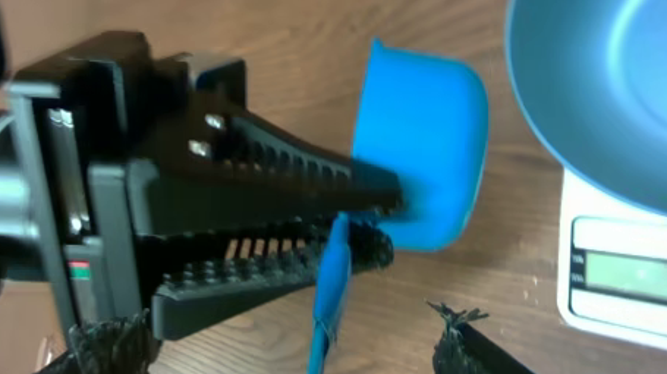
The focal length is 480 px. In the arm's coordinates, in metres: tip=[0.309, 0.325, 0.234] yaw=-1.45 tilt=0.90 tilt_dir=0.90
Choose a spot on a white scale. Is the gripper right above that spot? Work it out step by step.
White scale: pixel (663, 280)
Where the gripper would land: (569, 280)
Error right in the picture ≈ 0.043 m
Error up in the picture ≈ 0.002 m
Picture right, in the arm's axes = (cos(yaw), sin(yaw)) = (cos(-1.45), sin(-1.45)) = (0.121, -0.993)
Picture up, in the arm's axes = (-sin(yaw), cos(yaw)) = (0.993, 0.121)
Move = error right × picture right + error up × picture up = 0.043 × (0.121, -0.993) + 0.002 × (0.993, 0.121) = (0.007, -0.042) m
Goal = tip + move = (0.309, 0.325) + (0.007, -0.042) = (0.316, 0.283) m
Length of the move = √(0.007² + (-0.042)²) = 0.043 m
Lined up (within 0.02 m)? 0.043 ≥ 0.02, so no
